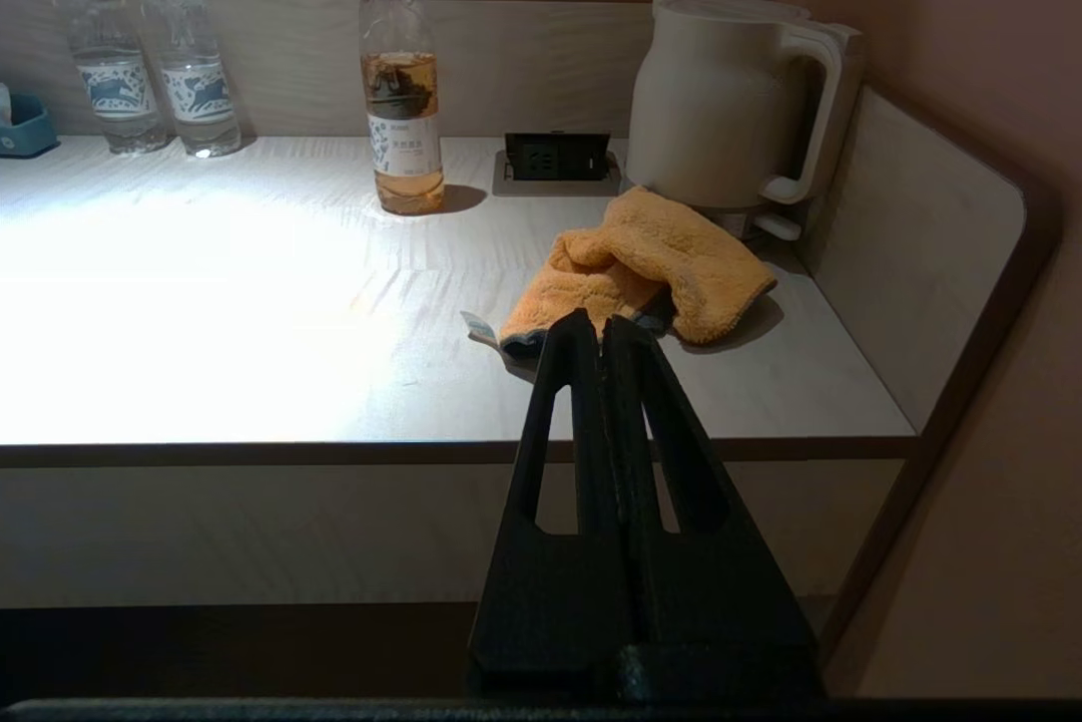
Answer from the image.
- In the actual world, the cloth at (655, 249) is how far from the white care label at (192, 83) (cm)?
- 54.0 cm.
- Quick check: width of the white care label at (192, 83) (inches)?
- 2.3 in.
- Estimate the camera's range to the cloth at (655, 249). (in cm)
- 44.3 cm.
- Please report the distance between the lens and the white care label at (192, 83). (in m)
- 0.663 m.
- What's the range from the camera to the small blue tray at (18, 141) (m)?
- 0.683 m.
